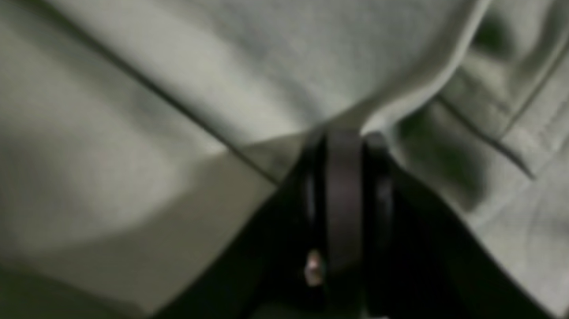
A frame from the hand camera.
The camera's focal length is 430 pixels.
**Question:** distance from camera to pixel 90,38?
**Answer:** Along the camera's viewing axis, pixel 90,38 is 126 mm out.

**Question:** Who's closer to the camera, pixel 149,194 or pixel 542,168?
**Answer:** In this photo, of pixel 149,194 and pixel 542,168, the one closer to the camera is pixel 542,168.

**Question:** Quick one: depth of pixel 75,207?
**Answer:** In camera coordinates, pixel 75,207 has a depth of 127 mm.

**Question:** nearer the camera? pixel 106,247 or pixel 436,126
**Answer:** In the depth comparison of pixel 106,247 and pixel 436,126, the closer one is pixel 436,126.

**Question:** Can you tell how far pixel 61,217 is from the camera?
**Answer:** Pixel 61,217 has a depth from the camera of 128 mm.

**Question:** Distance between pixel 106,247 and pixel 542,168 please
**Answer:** The real-world distance between pixel 106,247 and pixel 542,168 is approximately 116 mm.

